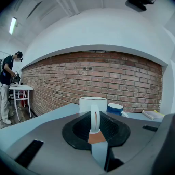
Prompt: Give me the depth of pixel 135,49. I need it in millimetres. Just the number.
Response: 309

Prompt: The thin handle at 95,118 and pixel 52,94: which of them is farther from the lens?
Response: pixel 52,94

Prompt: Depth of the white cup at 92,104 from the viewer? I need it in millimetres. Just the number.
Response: 116

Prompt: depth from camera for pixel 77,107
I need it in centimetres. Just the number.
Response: 51.4

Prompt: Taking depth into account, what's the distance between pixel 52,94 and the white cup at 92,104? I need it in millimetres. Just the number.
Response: 834

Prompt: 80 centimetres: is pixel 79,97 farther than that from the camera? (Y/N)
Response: N

